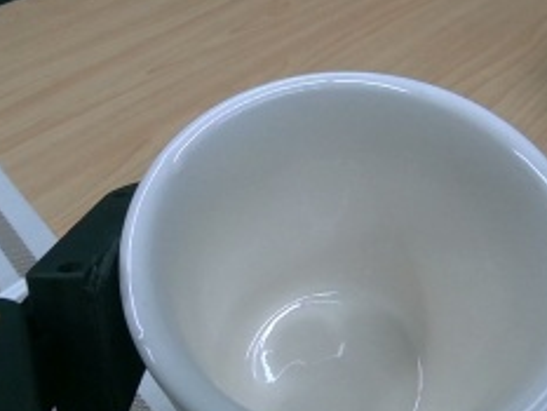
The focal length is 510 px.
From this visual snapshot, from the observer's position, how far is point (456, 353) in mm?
99

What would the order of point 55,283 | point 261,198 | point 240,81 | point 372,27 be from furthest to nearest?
point 372,27, point 240,81, point 261,198, point 55,283

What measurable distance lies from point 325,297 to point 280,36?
321 mm

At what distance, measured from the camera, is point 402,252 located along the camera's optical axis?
0.114 m

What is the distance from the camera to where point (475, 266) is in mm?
98

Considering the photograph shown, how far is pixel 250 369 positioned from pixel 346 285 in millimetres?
31

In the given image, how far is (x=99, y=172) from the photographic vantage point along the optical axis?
0.322 meters

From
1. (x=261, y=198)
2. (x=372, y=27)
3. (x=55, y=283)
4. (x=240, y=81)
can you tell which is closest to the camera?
(x=55, y=283)

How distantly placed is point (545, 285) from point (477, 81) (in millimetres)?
307

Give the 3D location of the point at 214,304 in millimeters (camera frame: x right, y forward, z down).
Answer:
(-12, 106, 20)

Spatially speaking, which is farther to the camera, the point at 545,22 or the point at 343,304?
the point at 545,22

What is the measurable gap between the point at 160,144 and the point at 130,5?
18.6cm

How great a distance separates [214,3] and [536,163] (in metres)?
0.409

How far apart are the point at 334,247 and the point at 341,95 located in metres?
0.037

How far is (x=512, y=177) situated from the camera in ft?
0.291

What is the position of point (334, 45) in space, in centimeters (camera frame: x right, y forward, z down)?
(4.7, 39.3, -12.2)

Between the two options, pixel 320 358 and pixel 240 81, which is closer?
pixel 320 358

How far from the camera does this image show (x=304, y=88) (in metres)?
0.099

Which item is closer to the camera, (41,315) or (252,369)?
(41,315)

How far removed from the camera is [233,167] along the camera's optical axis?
0.328 ft

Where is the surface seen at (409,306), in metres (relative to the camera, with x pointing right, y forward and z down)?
(0.032, 0.117, 0.024)

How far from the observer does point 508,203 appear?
9.0cm

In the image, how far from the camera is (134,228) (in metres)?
0.082
